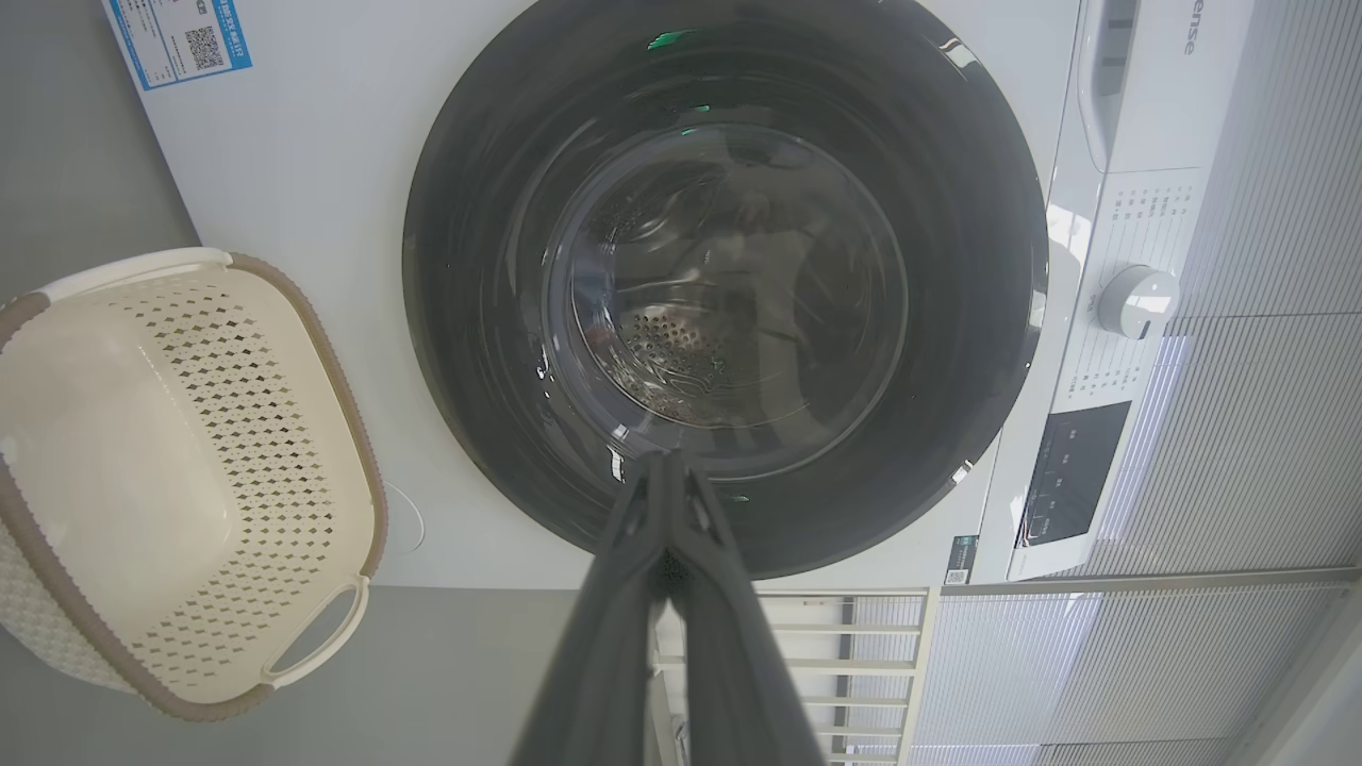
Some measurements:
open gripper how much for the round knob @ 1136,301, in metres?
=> 0.051 metres
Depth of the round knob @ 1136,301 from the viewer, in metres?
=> 0.367 metres
